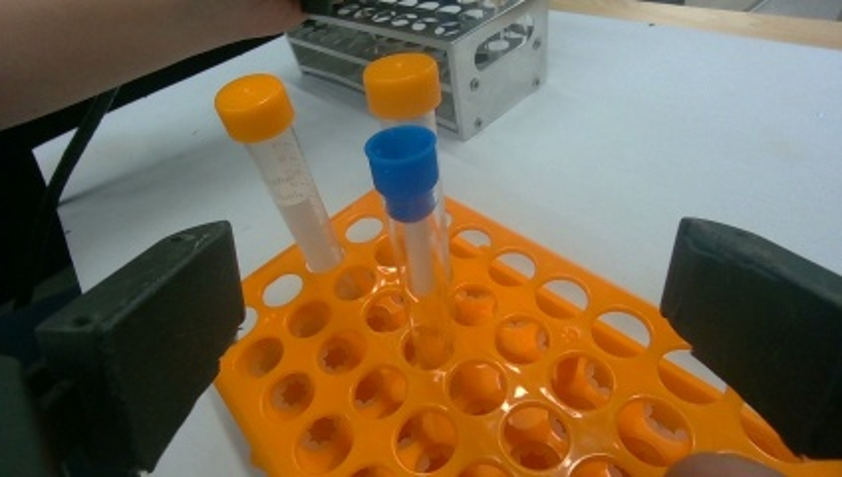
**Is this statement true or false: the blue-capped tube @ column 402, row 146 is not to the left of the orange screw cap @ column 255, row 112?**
true

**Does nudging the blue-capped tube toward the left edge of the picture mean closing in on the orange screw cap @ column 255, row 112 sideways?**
yes

